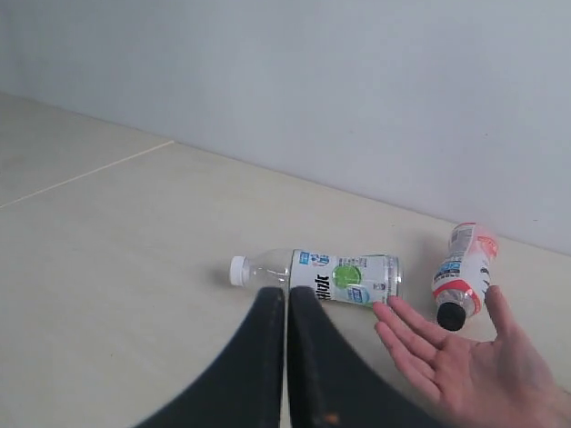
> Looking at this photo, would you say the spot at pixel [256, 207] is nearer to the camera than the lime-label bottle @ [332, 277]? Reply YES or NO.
NO
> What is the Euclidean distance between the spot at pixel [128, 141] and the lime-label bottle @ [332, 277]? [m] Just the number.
0.810
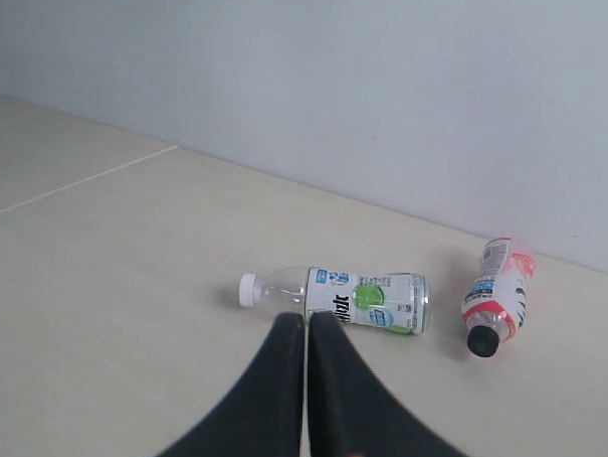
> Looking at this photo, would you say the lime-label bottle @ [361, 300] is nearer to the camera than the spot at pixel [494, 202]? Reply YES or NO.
YES
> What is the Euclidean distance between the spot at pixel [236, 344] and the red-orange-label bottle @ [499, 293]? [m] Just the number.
0.308
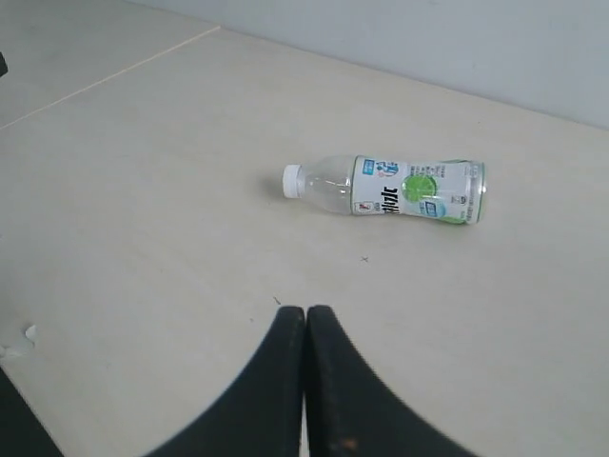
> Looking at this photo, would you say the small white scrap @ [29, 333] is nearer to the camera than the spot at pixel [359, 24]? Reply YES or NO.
YES
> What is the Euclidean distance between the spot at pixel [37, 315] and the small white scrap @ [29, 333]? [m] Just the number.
0.022
